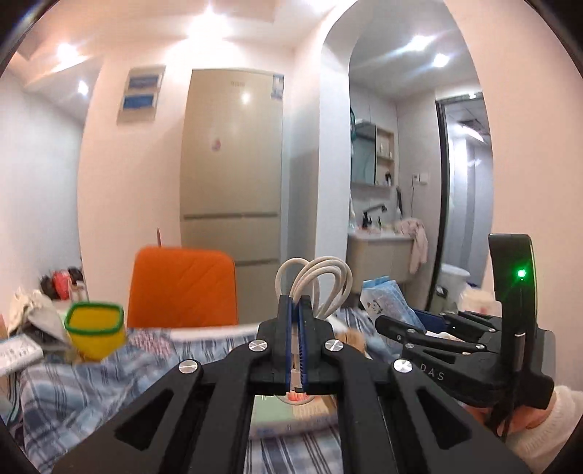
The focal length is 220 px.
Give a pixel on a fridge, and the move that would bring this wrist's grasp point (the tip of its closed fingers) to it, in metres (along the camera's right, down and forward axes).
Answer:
[233,182], offset (-0.275, -0.329, 0.911)

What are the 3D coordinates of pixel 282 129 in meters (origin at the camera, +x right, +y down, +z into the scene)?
(-0.043, -0.607, 1.085)

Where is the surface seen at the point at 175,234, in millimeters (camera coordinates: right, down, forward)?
(-805, -64, 1427)

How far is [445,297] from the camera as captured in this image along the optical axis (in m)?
1.960

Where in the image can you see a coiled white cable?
[321,277]

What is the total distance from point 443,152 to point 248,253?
1.925 m

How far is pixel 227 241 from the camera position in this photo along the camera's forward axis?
1.080 meters

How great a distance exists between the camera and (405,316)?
0.608 feet

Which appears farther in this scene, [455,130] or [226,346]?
[455,130]

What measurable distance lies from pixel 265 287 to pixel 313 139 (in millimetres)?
950

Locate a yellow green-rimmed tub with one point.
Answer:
[97, 330]

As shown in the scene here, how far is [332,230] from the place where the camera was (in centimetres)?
139.2

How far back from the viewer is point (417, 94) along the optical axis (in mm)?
1667

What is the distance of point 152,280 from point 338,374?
637 mm

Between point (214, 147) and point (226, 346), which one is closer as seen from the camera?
point (226, 346)

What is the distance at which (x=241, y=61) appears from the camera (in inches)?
52.27

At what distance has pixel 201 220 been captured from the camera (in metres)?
1.015

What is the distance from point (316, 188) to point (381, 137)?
1168 millimetres

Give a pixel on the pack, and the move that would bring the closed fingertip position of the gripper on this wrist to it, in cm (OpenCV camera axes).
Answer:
(386, 299), offset (9.3, 1.9, 6.7)

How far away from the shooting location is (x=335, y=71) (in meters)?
1.190

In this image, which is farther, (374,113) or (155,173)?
(374,113)

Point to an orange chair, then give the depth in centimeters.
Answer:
[182,288], 55.1 centimeters
